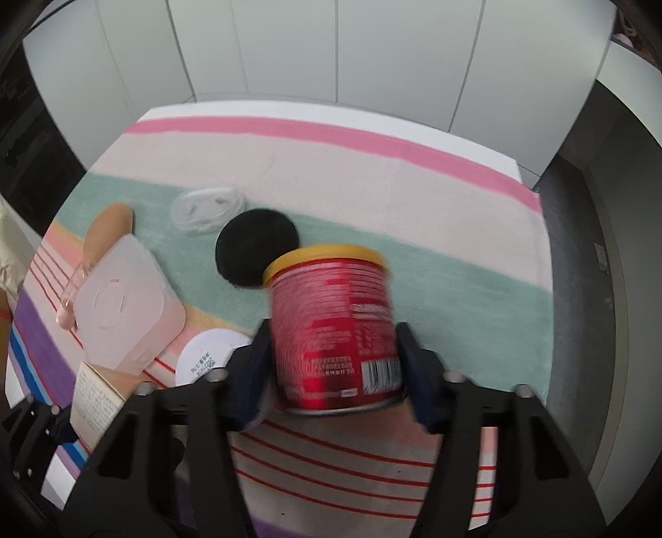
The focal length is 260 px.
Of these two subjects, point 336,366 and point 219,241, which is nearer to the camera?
point 336,366

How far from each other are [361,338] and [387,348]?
1.3 cm

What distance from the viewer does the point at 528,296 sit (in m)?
0.141

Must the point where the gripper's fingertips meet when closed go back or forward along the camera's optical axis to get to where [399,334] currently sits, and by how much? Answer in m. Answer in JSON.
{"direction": "back", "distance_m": 0.029}

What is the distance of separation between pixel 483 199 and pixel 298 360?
0.618ft

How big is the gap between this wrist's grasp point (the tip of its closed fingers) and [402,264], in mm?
60

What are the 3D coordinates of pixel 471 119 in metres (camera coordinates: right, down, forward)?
(0.515, -0.520, 0.733)

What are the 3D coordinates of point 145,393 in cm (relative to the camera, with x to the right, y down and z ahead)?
(-6.2, 4.4, 5.9)

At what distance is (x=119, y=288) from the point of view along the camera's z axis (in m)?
0.120

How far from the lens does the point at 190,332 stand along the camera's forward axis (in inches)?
5.28

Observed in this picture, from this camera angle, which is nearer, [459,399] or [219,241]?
[459,399]

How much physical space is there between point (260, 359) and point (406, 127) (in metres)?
0.241

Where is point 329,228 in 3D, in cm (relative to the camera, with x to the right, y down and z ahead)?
(-0.2, -2.1, 16.7)

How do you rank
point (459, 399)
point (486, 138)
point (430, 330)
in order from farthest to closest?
point (486, 138), point (430, 330), point (459, 399)

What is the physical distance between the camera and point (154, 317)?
11.3cm

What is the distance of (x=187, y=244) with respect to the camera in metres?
0.163

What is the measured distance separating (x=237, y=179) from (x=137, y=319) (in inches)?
5.17

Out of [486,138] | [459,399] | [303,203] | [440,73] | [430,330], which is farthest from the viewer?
[486,138]

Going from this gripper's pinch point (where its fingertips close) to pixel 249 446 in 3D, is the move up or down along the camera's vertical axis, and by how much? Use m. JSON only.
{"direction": "down", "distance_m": 0.063}

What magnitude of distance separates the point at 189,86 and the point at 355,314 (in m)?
1.611

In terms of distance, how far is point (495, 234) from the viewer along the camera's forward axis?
16.5 centimetres

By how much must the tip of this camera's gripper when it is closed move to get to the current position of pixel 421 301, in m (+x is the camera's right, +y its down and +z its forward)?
(0.052, -0.012, 0.014)

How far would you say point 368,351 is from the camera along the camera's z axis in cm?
8.3

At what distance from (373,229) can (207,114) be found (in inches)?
10.11

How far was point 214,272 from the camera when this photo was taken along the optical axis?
0.502 feet

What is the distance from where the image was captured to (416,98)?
77.0 cm

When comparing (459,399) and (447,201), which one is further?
(447,201)
